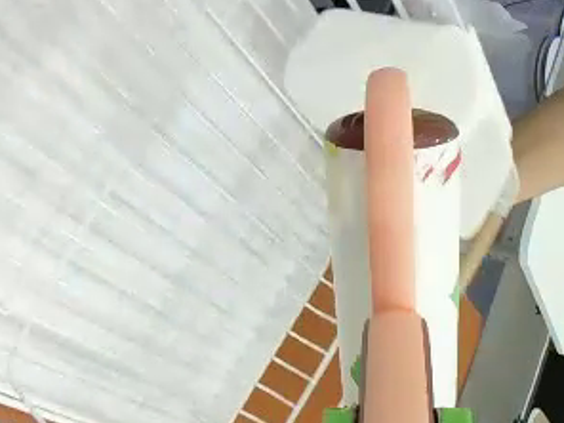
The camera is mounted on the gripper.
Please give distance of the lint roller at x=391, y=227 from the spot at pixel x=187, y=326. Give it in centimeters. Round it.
38 cm.

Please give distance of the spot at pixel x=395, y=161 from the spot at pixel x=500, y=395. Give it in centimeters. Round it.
458 cm.

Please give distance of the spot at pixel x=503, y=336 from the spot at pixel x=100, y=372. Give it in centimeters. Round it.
411 cm.

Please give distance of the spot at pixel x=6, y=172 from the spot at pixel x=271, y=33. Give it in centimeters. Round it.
25 cm.

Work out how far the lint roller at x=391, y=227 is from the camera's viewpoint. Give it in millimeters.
156 mm.

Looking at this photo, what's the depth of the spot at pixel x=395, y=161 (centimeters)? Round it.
16 cm.

